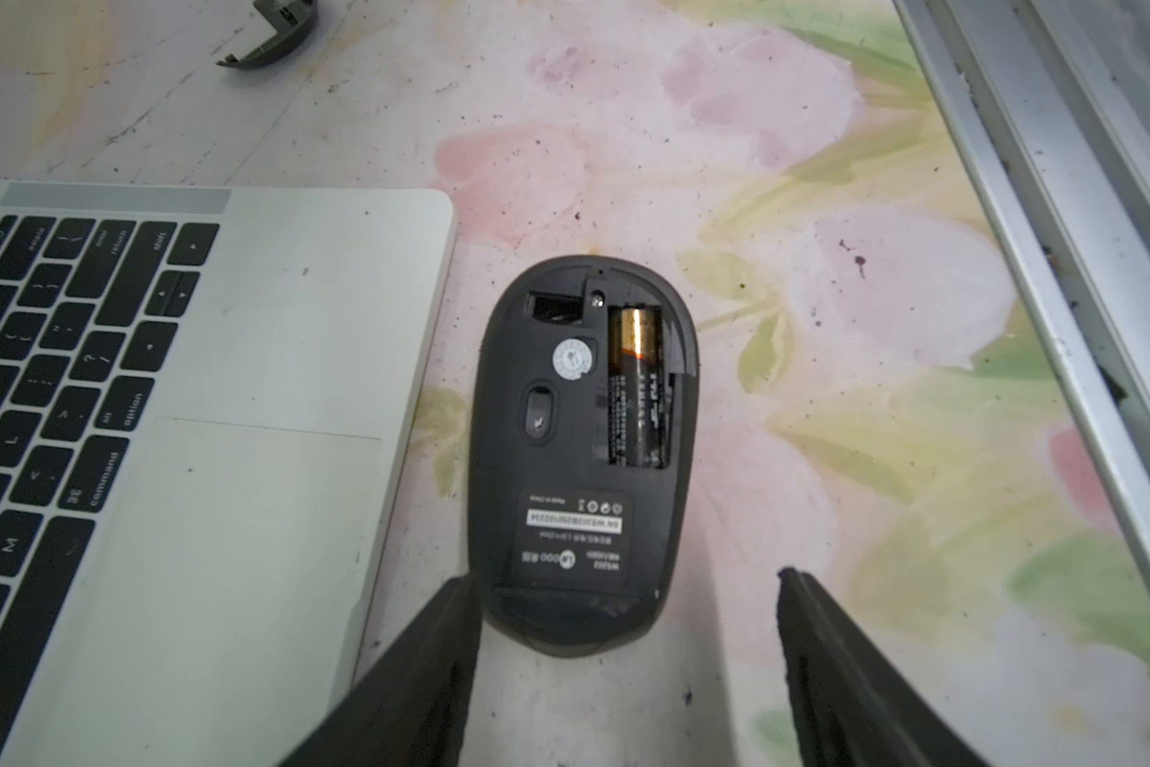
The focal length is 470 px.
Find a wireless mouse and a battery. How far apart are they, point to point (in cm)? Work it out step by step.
Wireless mouse: pixel (589, 359), depth ≈ 12.3 cm
Battery: pixel (635, 324), depth ≈ 12.9 cm
Gap across the image ≈ 1.5 cm
Depth gap = 12.9 - 12.3 = 0.6 cm
Distance = √(gap across the image² + depth gap²) = √(1.5² + 0.6²) = 1.6 cm
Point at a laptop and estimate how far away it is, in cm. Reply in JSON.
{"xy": [200, 333], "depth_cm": 16.4}
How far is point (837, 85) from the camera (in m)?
0.183
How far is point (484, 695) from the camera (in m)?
0.128
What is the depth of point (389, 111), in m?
0.202
